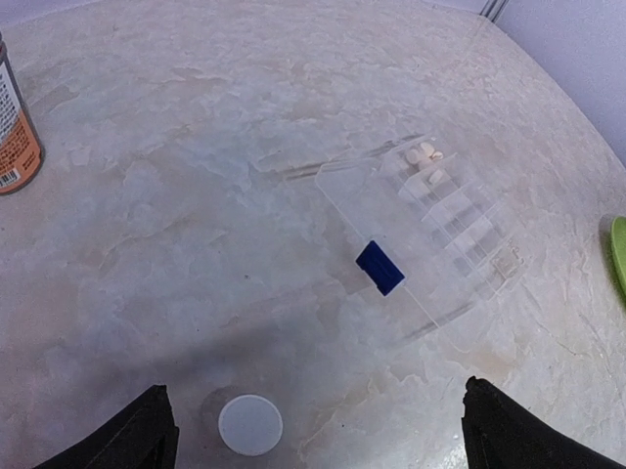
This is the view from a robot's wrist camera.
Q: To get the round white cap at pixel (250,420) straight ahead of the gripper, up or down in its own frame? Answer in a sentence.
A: To aim directly at the round white cap at pixel (250,420), the end effector must shift, in its own frame, down.
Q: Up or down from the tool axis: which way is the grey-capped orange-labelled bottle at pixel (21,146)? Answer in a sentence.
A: For pointing at the grey-capped orange-labelled bottle at pixel (21,146), the required vertical shift in the gripper's frame is up.
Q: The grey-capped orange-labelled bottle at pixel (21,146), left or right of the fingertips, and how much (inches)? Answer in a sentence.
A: I need to move sideways to line up with the grey-capped orange-labelled bottle at pixel (21,146), and the move is 6.8in left.
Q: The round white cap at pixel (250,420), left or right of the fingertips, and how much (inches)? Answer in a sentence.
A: I need to move sideways to line up with the round white cap at pixel (250,420), and the move is 1.2in left.
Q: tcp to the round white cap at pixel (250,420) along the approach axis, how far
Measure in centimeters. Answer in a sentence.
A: The forward distance from the fingertips along the gripper's axis to the round white cap at pixel (250,420) is 2.5cm.
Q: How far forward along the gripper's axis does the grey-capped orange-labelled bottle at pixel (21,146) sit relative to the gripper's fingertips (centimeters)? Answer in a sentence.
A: Along the gripper's pointing direction, the grey-capped orange-labelled bottle at pixel (21,146) lies ahead of the fingertips by 9.4cm.
